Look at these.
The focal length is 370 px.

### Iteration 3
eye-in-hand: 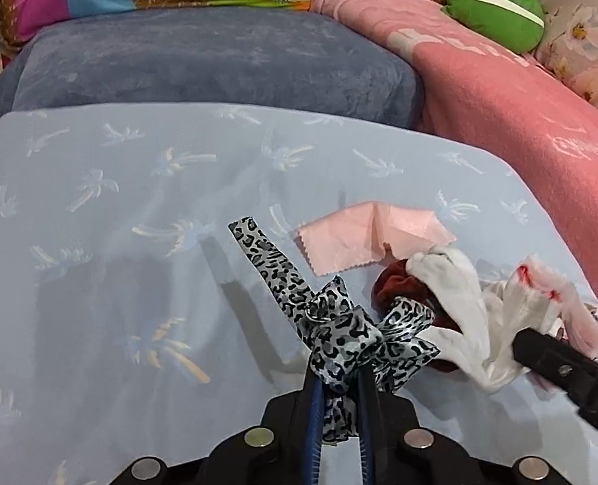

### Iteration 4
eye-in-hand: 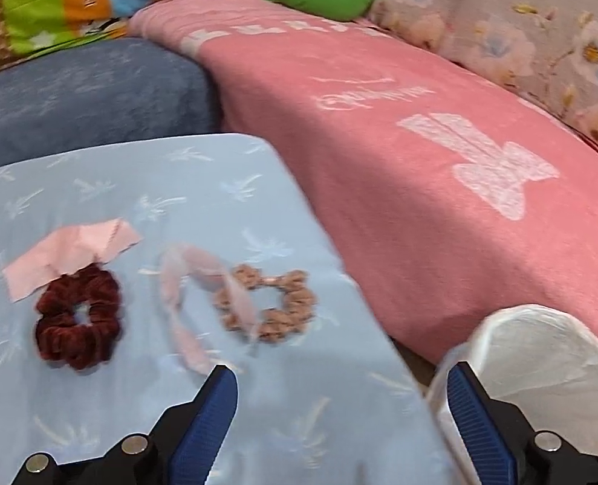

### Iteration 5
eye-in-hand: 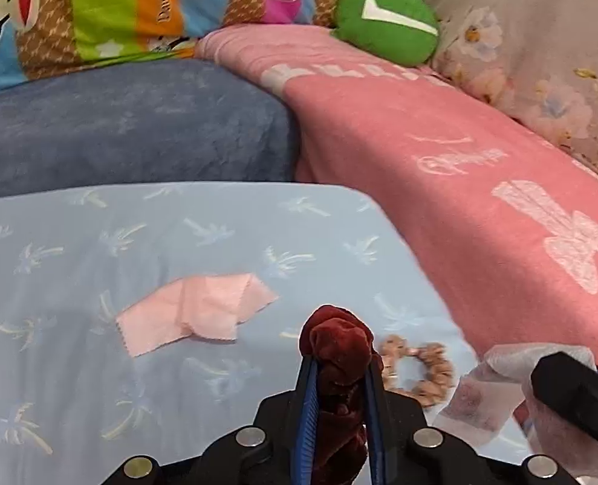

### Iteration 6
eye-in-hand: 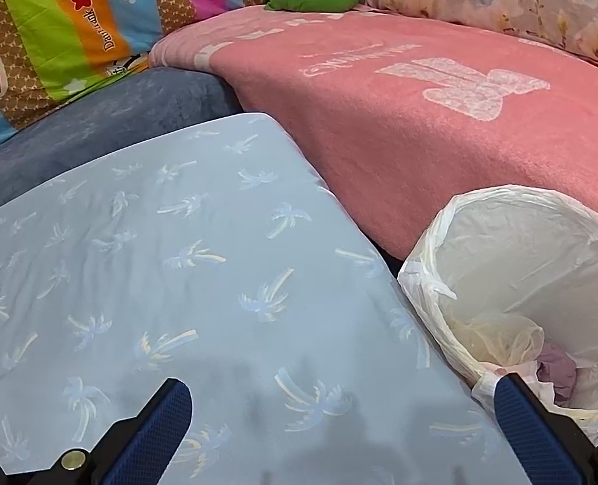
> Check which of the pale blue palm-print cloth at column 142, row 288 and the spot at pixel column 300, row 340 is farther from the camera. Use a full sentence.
Between the spot at pixel column 300, row 340 and the pale blue palm-print cloth at column 142, row 288, the one that lies farther from the camera is the pale blue palm-print cloth at column 142, row 288.
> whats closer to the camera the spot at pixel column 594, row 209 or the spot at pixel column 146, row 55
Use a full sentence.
In the depth comparison of the spot at pixel column 594, row 209 and the spot at pixel column 146, row 55, the closer one is the spot at pixel column 594, row 209.
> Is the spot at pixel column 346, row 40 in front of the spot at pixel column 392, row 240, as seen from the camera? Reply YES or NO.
NO
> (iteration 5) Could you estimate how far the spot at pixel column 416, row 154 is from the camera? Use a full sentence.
The spot at pixel column 416, row 154 is at a depth of 520 mm.
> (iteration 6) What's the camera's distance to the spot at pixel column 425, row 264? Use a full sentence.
The spot at pixel column 425, row 264 sits 266 mm from the camera.
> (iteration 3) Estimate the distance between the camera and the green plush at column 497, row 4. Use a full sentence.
The camera sees the green plush at column 497, row 4 at a depth of 855 mm.
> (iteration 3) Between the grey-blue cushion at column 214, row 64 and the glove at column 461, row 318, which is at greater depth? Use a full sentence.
Of the grey-blue cushion at column 214, row 64 and the glove at column 461, row 318, the one sitting further away is the grey-blue cushion.
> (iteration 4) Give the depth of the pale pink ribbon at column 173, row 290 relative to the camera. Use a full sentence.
From the lens, the pale pink ribbon at column 173, row 290 is about 284 mm away.
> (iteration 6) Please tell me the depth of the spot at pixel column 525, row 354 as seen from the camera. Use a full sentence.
In camera coordinates, the spot at pixel column 525, row 354 has a depth of 332 mm.
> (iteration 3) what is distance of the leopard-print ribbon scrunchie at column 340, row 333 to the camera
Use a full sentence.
The range from the camera to the leopard-print ribbon scrunchie at column 340, row 333 is 123 mm.
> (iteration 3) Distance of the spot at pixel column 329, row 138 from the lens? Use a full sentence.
By my estimate, the spot at pixel column 329, row 138 is 366 mm from the camera.
